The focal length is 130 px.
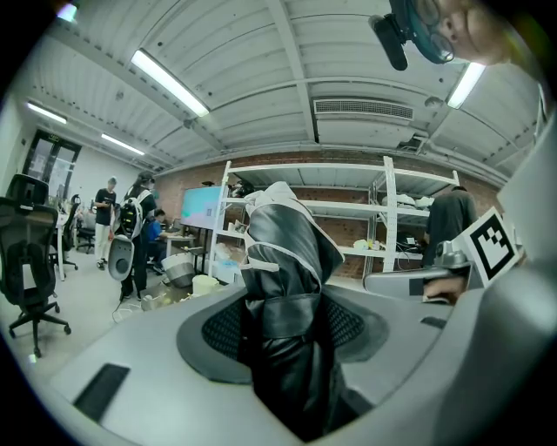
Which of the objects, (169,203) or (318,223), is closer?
(318,223)

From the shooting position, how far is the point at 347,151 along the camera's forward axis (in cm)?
182.7

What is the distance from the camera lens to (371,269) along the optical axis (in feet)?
4.757

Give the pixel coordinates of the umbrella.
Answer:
(283, 287)

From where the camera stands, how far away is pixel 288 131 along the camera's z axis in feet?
6.804

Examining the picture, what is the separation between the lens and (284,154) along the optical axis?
2.178 metres

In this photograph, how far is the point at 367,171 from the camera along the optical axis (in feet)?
3.908

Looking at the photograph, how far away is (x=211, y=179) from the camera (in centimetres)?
262.9

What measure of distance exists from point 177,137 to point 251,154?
1.891m

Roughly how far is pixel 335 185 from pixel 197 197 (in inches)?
89.31

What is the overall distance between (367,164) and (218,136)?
111.09 inches

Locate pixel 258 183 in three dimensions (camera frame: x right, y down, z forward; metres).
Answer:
(-0.348, -0.617, 2.072)

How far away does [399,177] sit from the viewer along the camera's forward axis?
3.639 ft

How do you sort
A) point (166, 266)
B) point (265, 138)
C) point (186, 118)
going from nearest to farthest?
point (166, 266) < point (186, 118) < point (265, 138)

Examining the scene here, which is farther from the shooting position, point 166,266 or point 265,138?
point 265,138

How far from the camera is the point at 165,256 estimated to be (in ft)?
6.278

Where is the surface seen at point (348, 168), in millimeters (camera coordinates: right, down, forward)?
(687, -533, 1190)

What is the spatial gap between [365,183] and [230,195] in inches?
70.62
